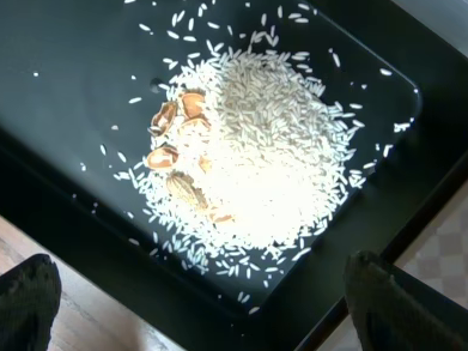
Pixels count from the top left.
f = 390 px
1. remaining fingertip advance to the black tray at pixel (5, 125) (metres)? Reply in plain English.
The forward offset of the black tray at pixel (5, 125) from the gripper's fingertips along the tool axis is 0.134 m.
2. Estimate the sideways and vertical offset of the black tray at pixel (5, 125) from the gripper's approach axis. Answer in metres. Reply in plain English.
To center the black tray at pixel (5, 125) on the tool axis, the gripper moves 0.112 m left and 0.021 m down.
